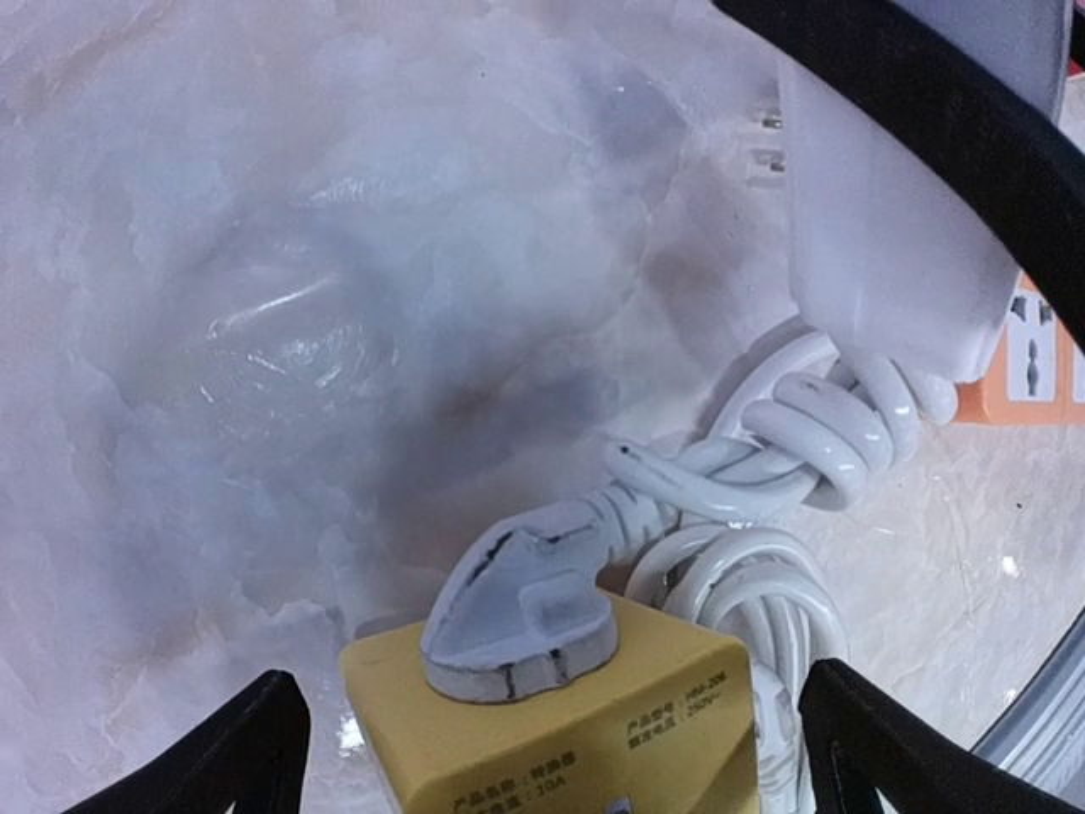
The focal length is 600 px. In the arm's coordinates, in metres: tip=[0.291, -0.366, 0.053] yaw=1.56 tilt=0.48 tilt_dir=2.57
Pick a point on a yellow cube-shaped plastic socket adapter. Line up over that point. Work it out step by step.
Yellow cube-shaped plastic socket adapter: at (650, 733)
Where the gripper would land: (551, 704)
Offset right in the image ≈ 0.011 m
Offset up in the image ≈ 0.002 m
Image right, in the arm's axes = (cos(yaw), sin(yaw)) = (cos(1.56), sin(1.56)) = (0.011, 1.000)
Image up, in the arm's axes = (-sin(yaw), cos(yaw)) = (-1.000, 0.011)
Move = offset right × image right + offset up × image up = 0.011 × (0.011, 1.000) + 0.002 × (-1.000, 0.011) = (-0.002, 0.011) m
New position = tip + move = (0.291, -0.366) + (-0.002, 0.011) = (0.289, -0.355) m
Length of the move = √((-0.002)² + 0.011²) = 0.011 m
Lined up to begin with (within 0.02 m)? 0.011 < 0.02, so yes
